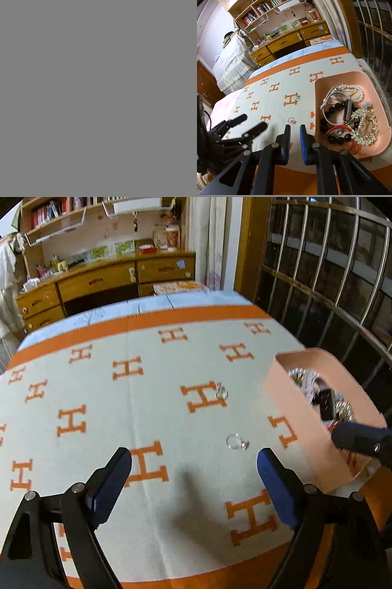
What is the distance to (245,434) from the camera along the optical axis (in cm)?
19.6

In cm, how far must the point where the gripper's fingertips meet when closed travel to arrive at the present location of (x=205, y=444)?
6.1

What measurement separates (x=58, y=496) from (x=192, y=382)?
0.204m

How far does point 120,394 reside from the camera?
0.740 feet

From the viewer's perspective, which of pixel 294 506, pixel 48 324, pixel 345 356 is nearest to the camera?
pixel 294 506

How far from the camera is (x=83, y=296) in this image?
0.872 metres

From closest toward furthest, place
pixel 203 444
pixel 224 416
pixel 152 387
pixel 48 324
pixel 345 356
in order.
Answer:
pixel 203 444 → pixel 224 416 → pixel 152 387 → pixel 345 356 → pixel 48 324

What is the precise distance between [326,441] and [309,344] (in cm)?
60.9

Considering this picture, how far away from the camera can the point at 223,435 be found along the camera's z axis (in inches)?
7.66

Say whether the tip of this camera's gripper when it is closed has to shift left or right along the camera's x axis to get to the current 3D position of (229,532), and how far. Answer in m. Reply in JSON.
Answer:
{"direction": "right", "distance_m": 0.034}

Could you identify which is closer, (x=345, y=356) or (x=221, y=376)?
(x=221, y=376)

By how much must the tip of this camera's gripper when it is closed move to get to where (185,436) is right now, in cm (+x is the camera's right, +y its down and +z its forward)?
(-0.8, 0.5, 6.3)

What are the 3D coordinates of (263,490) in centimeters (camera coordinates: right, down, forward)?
(6.7, 9.4, 15.4)

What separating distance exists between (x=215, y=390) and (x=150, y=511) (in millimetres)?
161

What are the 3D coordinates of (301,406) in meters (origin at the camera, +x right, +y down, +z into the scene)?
(0.115, 0.014, 0.178)

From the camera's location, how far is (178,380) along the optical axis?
0.801 feet

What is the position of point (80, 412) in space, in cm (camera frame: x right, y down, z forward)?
(-14.8, 2.4, 20.4)

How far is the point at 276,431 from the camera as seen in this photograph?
0.652 feet

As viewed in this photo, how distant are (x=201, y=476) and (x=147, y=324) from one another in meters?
0.301

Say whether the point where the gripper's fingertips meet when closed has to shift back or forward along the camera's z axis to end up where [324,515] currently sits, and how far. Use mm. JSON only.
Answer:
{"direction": "back", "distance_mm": 80}

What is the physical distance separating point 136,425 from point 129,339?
183 millimetres

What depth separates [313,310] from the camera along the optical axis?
21.15 inches

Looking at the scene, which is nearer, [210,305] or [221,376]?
[221,376]

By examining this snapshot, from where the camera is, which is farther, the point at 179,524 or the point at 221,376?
the point at 221,376

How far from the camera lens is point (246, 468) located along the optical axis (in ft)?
0.559

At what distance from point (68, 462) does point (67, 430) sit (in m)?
0.044

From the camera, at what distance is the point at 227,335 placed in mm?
324
